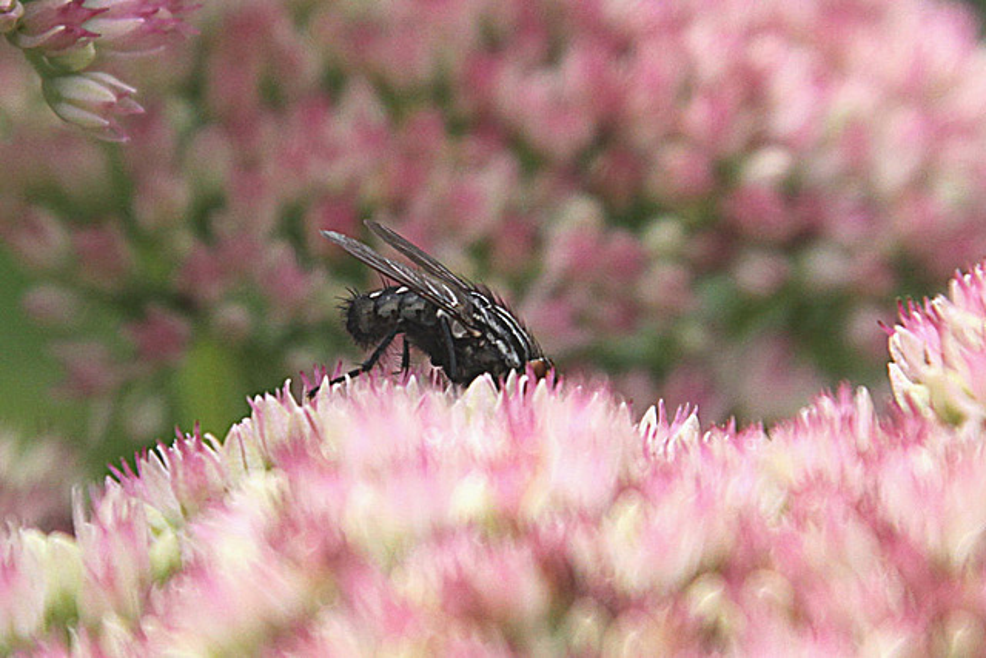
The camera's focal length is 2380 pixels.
For the fly at column 433, row 318, the width is 0.6 cm.
From one end to the other, the fly at column 433, row 318 is roughly 1.4 cm.
